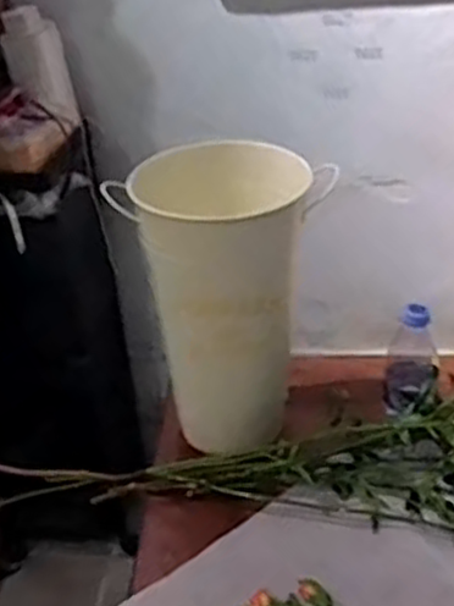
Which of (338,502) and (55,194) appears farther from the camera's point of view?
(55,194)

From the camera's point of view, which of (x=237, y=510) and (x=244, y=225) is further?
(x=237, y=510)

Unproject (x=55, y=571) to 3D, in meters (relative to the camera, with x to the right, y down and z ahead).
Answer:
(-0.376, 0.588, 1.892)

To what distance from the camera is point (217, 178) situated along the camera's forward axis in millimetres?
1081

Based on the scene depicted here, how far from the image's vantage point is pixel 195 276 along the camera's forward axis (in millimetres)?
964

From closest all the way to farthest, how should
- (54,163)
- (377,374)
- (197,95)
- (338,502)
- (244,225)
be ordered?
(244,225)
(338,502)
(377,374)
(54,163)
(197,95)

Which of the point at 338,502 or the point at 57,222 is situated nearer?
the point at 338,502

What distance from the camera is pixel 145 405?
6.635 ft

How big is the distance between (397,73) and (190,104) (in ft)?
1.279

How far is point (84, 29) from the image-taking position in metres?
1.672

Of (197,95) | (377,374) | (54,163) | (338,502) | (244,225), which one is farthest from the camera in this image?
(197,95)

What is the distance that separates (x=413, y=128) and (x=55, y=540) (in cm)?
119.0

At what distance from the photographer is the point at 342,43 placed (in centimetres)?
163.5

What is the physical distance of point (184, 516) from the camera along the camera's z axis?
1.028m

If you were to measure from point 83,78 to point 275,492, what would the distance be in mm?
1021

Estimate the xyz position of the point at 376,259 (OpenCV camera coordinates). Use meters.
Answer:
(0.306, -0.087, 1.849)

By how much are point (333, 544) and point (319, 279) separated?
39.84 inches

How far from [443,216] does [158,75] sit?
666mm

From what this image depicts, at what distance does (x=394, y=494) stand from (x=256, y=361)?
21.8 cm

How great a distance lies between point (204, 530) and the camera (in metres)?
1.018

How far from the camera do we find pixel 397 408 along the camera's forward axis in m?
1.049

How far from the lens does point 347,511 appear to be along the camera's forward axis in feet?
3.293

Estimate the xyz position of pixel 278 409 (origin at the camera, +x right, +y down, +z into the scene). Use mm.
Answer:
(65, 136, 1118)
